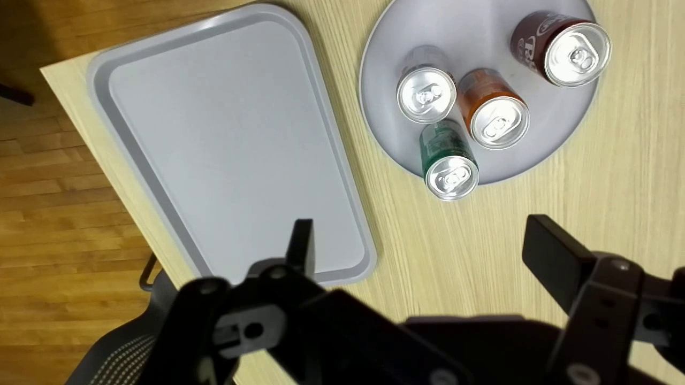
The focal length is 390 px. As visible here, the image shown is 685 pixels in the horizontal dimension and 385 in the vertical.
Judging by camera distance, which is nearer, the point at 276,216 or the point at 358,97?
the point at 358,97

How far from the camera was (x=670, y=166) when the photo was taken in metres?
0.483

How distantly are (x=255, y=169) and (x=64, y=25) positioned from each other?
1.112 meters

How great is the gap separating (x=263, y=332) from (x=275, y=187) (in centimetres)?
46.0

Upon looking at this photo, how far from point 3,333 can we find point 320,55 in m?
2.530

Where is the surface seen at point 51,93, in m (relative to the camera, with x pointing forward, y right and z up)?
(1.337, -1.009, 0.324)

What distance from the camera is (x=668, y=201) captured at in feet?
1.658

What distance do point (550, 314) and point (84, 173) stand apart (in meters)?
1.598

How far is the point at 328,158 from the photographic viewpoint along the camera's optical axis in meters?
0.527

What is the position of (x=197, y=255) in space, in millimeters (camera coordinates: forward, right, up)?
(633, -241, -110)

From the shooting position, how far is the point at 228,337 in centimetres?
10.1

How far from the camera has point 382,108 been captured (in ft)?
1.585

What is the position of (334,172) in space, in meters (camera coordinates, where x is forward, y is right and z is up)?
(0.537, -0.016, 0.021)

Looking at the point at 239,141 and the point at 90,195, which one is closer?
the point at 239,141

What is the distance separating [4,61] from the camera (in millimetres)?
1298

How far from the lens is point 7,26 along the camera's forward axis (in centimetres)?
123.9

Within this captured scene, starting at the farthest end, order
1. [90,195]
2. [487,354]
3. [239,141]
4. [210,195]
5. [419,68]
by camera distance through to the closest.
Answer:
[90,195]
[210,195]
[239,141]
[419,68]
[487,354]

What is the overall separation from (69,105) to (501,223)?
620 mm

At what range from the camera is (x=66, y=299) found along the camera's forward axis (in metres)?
1.858

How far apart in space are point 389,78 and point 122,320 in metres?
1.972

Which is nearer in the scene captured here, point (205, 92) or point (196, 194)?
point (205, 92)

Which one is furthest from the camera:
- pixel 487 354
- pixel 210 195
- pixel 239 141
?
pixel 210 195

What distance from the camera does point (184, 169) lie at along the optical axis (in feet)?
1.839
